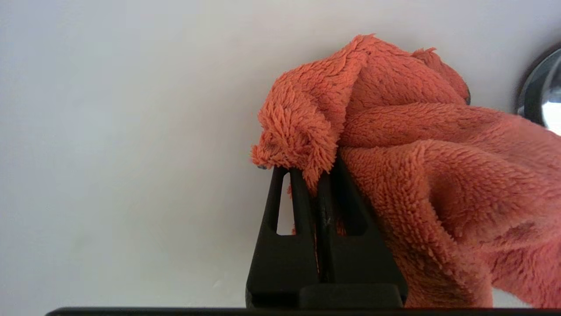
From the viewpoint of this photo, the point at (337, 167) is 112 millimeters away.
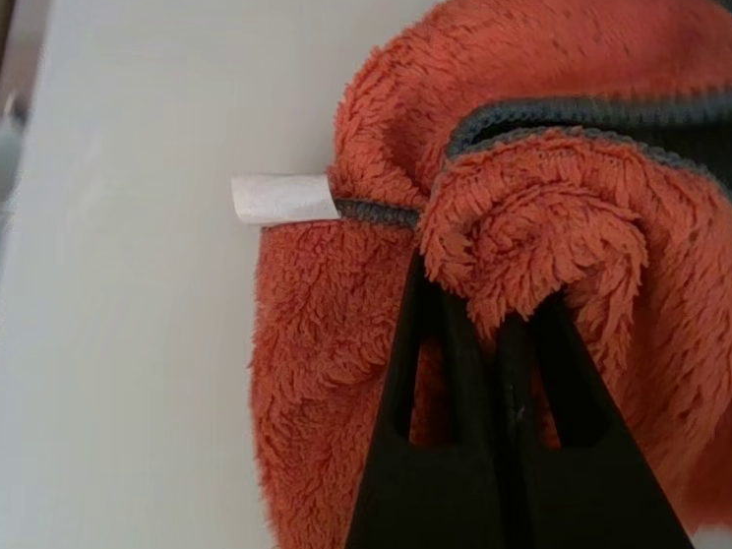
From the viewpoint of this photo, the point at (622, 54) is 125 millimeters away.
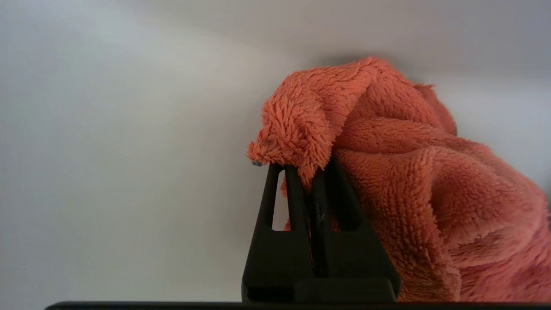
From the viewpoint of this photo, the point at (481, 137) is 143 millimeters away.
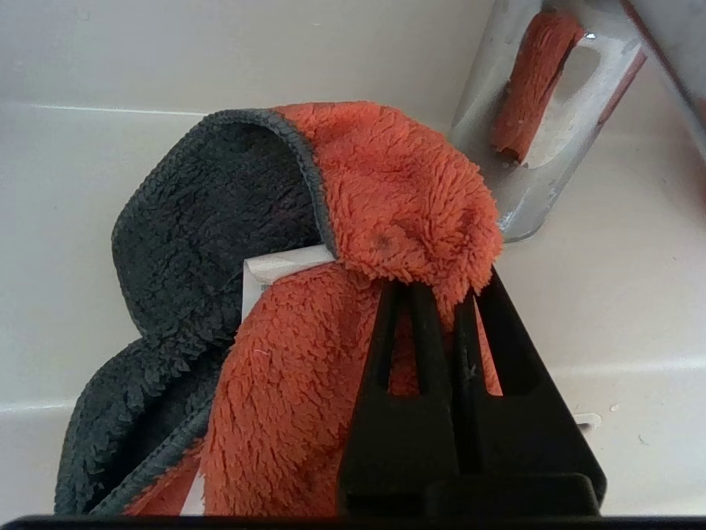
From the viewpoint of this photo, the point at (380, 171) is 135 millimeters away.
